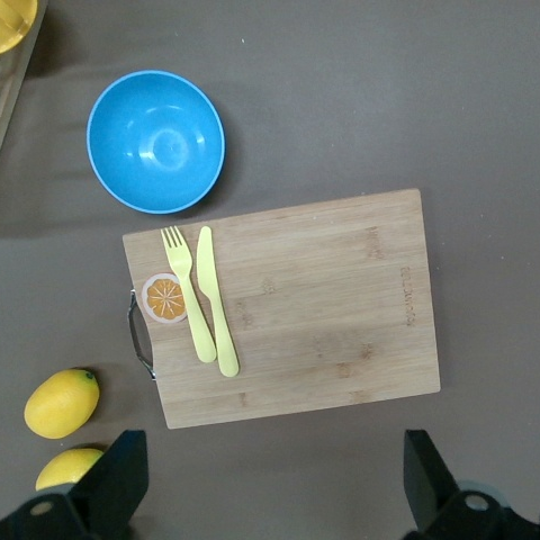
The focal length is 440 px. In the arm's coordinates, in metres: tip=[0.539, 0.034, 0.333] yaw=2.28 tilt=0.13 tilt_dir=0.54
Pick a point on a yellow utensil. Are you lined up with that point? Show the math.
Yellow utensil: at (177, 248)
Spot straight below the gripper: (300, 267)
Offset right in the image ≈ -0.134 m
Offset up in the image ≈ 0.025 m
Image right, in the arm's axes = (cos(yaw), sin(yaw)) = (cos(2.28), sin(2.28)) = (-0.651, 0.759)
Image up, in the arm's axes = (-sin(yaw), cos(yaw)) = (-0.759, -0.651)
Move = offset right × image right + offset up × image up = -0.134 × (-0.651, 0.759) + 0.025 × (-0.759, -0.651) = (0.068, -0.118) m
Goal = tip + move = (0.539, 0.034) + (0.068, -0.118) = (0.607, -0.084) m
Distance to move = √(0.068² + (-0.118)²) = 0.136 m
Lined up (within 0.02 m)? 0.136 ≥ 0.02, so no
